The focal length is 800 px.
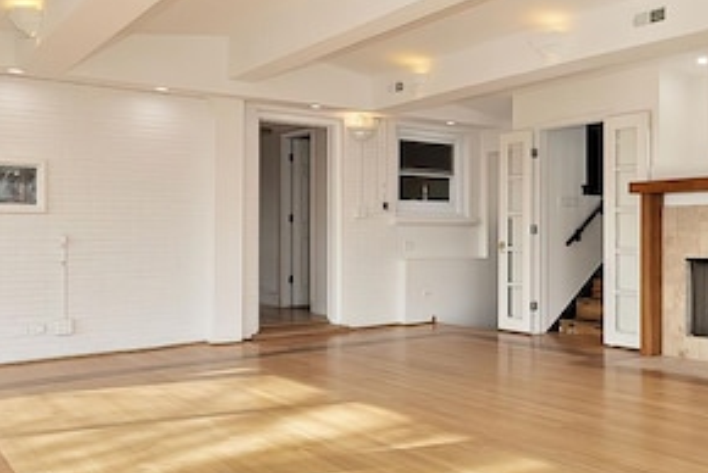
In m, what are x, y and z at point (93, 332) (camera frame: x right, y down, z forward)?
(-2.33, 0.91, 7.98)

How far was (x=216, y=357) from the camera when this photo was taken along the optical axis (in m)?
7.61

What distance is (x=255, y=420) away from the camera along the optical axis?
16.4 ft

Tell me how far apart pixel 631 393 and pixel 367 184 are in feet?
15.9

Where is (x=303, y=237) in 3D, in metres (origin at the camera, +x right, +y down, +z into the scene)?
(-0.62, 0.03, 11.34)

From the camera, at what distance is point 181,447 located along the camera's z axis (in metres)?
4.44

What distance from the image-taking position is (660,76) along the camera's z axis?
716 centimetres

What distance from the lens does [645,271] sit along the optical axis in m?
7.08

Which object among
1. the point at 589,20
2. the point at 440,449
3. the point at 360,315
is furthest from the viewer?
the point at 360,315

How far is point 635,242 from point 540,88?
82.3 inches

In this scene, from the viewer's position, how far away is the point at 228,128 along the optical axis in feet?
28.0

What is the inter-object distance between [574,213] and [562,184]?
0.39 metres

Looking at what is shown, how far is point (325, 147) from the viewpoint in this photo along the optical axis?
1022 cm

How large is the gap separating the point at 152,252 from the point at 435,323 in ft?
11.2

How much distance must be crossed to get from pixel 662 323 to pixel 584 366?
1.10m

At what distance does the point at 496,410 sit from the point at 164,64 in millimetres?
4764

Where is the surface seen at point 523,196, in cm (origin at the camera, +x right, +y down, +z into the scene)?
(189, -45, 873)

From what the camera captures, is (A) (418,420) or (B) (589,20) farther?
(B) (589,20)

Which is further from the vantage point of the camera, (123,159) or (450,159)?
(450,159)

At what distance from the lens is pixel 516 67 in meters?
7.19

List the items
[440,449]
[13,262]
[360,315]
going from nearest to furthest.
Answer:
[440,449]
[13,262]
[360,315]

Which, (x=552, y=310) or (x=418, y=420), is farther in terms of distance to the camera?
(x=552, y=310)

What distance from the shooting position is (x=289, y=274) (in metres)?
11.5
